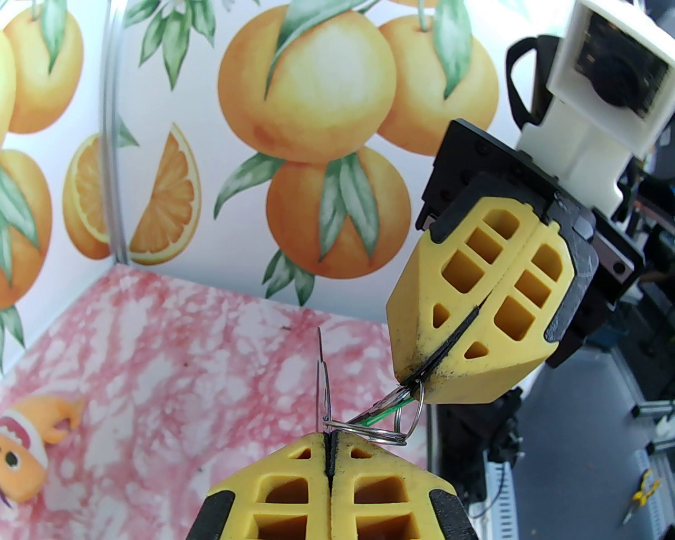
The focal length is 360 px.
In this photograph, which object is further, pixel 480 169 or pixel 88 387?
pixel 88 387

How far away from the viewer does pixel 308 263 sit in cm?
70.7

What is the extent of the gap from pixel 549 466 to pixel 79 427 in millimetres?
720

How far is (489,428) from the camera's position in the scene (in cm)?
36.1

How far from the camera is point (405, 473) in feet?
0.220

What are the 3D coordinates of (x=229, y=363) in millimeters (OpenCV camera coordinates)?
(-161, 148, 547)

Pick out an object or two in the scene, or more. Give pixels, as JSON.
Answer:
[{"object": "green key", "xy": [387, 412]}]

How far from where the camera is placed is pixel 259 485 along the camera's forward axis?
0.064m

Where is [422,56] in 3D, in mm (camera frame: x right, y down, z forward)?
(150, -349, 483)

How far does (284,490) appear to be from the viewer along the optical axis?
0.231 feet

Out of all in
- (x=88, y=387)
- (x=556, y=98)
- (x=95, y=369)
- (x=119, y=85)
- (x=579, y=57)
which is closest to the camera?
(x=579, y=57)

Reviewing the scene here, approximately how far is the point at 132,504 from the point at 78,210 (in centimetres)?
57.3

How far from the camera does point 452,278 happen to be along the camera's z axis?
0.098 meters

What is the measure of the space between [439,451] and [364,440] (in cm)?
45.1

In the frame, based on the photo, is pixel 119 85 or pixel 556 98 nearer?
pixel 556 98

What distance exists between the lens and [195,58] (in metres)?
0.526

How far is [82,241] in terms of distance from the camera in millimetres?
619

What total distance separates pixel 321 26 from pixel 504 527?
79.9cm
